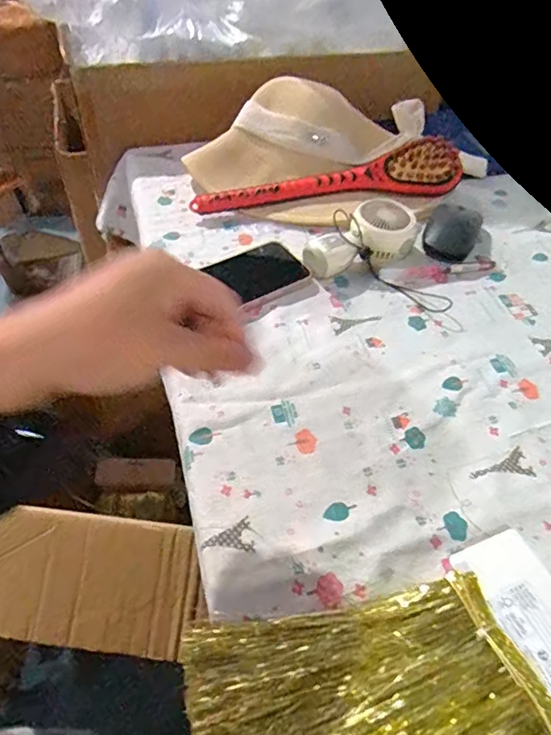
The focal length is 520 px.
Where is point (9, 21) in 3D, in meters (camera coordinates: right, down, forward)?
(-0.858, -1.115, 1.681)

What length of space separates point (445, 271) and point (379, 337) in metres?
0.133

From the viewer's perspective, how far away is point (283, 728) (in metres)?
0.283

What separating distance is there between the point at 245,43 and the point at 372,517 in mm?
688

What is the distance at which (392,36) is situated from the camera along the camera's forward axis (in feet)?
2.699

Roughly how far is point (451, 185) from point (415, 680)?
56.5 centimetres

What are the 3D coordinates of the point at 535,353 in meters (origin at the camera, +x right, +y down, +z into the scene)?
(0.251, -0.014, 0.504)

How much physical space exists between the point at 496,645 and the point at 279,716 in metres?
0.131

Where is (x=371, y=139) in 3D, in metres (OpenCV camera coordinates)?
(0.128, -0.302, 0.691)

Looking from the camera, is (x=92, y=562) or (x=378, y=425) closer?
(x=378, y=425)

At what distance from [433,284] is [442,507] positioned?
268mm

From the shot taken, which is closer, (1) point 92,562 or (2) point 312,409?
(2) point 312,409

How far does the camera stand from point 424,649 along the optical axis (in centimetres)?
30.5

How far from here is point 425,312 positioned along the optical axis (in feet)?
1.751

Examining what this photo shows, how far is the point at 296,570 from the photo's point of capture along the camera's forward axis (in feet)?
1.155

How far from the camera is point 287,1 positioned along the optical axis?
0.713 m

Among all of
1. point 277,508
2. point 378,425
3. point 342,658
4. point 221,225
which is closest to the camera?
point 342,658

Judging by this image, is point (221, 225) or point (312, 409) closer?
point (312, 409)

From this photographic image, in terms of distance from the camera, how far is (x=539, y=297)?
56.3cm

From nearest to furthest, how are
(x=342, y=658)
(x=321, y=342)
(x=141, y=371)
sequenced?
(x=141, y=371), (x=342, y=658), (x=321, y=342)

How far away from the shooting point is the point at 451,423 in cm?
44.0

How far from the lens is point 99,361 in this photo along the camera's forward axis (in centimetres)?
25.7

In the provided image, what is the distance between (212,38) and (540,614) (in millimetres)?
765
